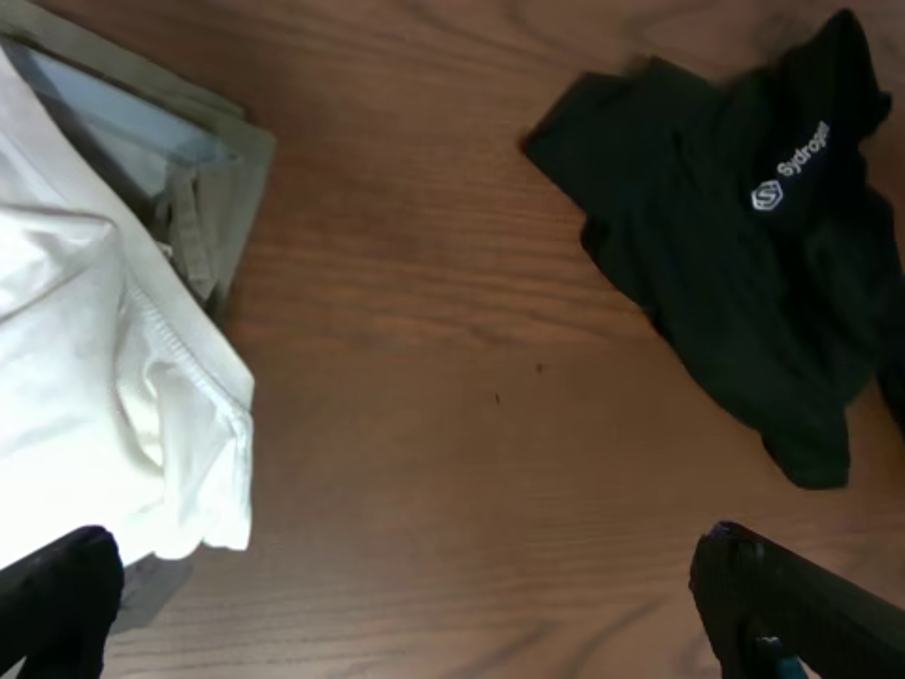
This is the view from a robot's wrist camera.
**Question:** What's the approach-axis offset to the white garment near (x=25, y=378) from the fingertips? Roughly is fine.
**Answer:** About 121 mm along the axis.

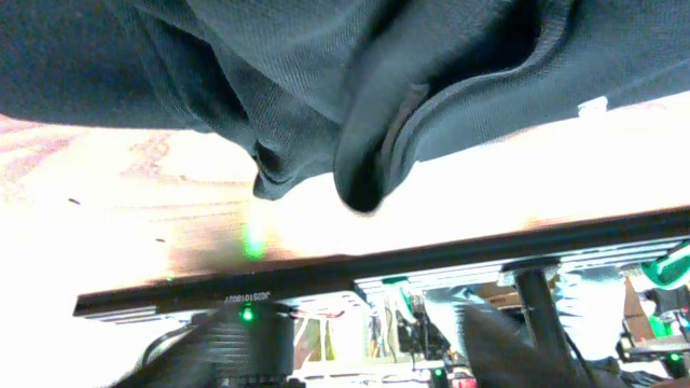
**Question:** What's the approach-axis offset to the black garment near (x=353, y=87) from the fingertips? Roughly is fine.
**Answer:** About 38 mm along the axis.

